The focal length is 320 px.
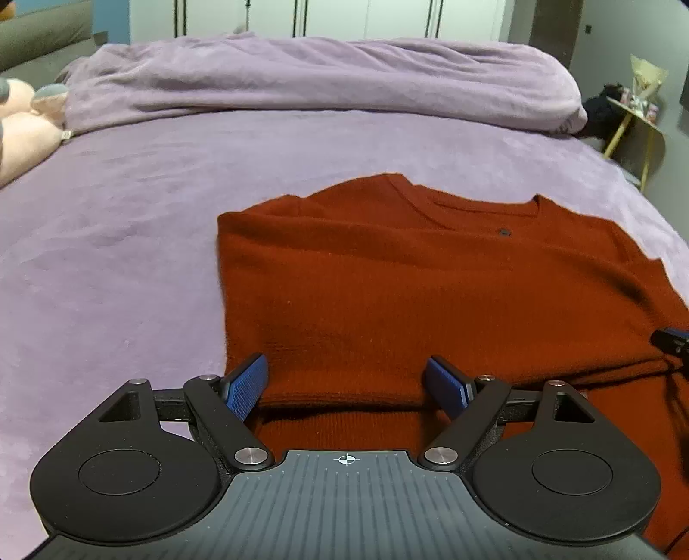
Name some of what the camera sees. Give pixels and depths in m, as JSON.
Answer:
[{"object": "bed", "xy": [107, 258], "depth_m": 0.229}, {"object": "sweater", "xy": [387, 280], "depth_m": 0.200}]

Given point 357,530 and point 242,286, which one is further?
point 242,286

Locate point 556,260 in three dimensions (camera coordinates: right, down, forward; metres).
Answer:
(0.179, -0.020, 0.229)

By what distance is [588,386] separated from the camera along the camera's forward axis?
0.159 meters

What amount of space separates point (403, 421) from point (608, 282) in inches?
9.49

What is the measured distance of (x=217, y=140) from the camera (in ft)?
1.387

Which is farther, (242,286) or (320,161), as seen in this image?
(320,161)

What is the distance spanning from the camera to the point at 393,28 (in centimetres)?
147.9

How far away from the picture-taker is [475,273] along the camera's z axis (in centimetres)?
20.8

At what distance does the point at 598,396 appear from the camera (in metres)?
0.155

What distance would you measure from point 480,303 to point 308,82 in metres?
0.544

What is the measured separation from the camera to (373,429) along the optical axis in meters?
0.136

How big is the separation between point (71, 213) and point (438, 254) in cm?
40.7

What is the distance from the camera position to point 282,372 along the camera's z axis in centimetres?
15.9

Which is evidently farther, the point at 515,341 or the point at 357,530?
the point at 515,341

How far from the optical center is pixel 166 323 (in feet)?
0.625

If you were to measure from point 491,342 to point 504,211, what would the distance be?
7.63 inches

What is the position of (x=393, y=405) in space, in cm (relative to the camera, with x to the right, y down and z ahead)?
(2.3, 5.6, 14.0)
